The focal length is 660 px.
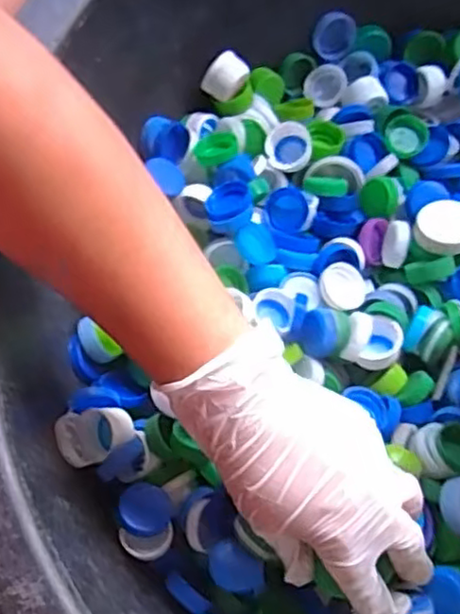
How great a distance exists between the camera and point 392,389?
0.424m

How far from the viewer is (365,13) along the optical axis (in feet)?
1.760

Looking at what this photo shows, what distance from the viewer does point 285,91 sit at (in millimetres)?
550

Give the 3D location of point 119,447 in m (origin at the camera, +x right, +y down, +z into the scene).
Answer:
(-0.064, 0.081, 0.374)

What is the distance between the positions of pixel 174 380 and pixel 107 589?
11.5 cm

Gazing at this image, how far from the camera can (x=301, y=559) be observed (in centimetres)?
35.0

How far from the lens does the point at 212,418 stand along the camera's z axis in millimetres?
308

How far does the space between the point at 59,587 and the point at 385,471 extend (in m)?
0.166

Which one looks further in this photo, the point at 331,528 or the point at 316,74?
the point at 316,74

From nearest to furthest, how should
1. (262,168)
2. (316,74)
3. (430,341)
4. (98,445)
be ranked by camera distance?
(98,445)
(430,341)
(262,168)
(316,74)

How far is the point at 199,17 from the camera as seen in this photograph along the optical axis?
1.534 feet

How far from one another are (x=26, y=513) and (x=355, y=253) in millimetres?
276

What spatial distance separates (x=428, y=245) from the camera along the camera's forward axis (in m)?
0.462

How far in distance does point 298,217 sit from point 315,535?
236mm

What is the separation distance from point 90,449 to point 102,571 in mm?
75

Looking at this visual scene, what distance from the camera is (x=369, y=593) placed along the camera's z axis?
33.0 cm

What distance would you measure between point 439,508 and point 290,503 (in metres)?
0.116

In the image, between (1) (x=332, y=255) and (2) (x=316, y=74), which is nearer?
(1) (x=332, y=255)

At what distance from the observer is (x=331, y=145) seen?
50.5 centimetres

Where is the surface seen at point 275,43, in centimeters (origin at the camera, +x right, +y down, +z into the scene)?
(3.3, -19.9, 52.4)

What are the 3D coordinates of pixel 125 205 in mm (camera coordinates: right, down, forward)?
(-46, -44, 289)

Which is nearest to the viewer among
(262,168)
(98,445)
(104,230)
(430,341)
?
(104,230)
